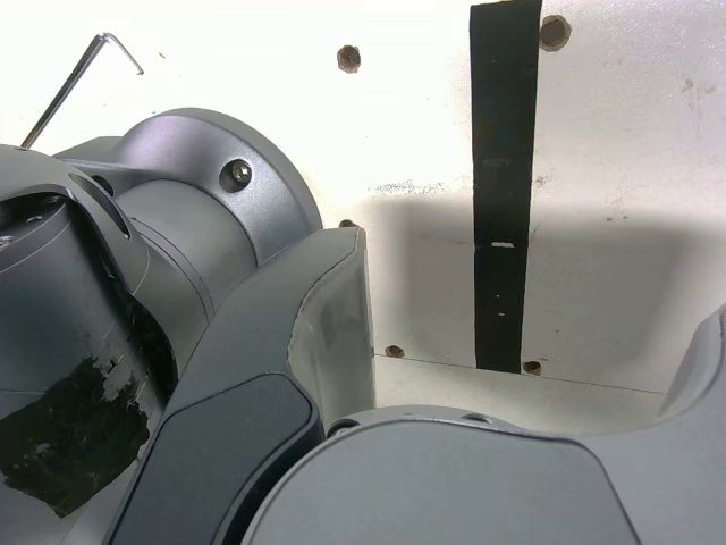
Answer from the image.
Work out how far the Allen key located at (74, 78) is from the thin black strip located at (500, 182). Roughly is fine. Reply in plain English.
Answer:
Straight-line distance, the Allen key located at (74, 78) to the thin black strip located at (500, 182): 7 inches.
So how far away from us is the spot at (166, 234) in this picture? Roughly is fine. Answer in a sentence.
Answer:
From where the picture was taken, the spot at (166, 234) is about 6 inches away.
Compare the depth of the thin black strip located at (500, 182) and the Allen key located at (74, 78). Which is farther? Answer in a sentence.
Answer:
Out of the thin black strip located at (500, 182) and the Allen key located at (74, 78), the one further from the camera is the Allen key.
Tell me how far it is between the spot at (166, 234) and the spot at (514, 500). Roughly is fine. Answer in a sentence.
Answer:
The distance of the spot at (166, 234) from the spot at (514, 500) is about 5 inches.
